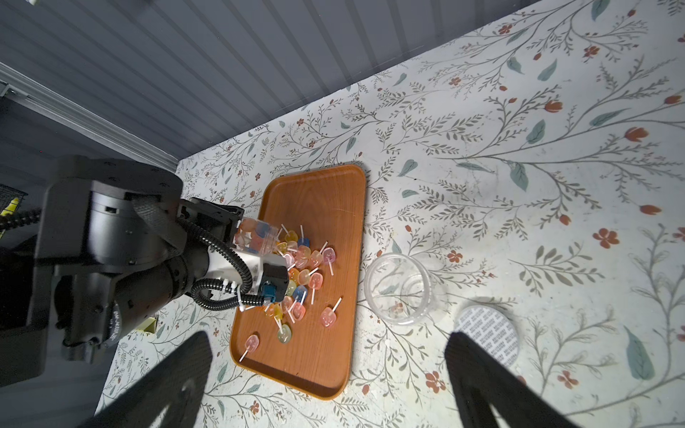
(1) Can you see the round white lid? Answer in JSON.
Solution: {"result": true}
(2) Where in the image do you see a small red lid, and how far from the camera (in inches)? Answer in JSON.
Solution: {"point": null, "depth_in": null}
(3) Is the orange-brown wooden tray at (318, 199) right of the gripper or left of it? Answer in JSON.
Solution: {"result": "left"}
